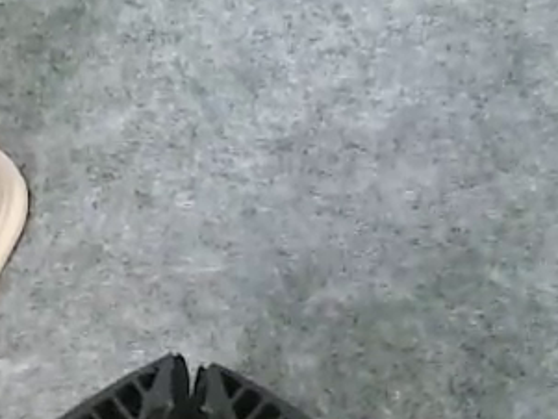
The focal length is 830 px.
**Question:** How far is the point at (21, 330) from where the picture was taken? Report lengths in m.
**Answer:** Roughly 0.188 m

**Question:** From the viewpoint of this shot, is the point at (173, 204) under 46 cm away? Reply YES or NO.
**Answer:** YES

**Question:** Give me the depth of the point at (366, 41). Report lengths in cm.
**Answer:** Roughly 21.3 cm

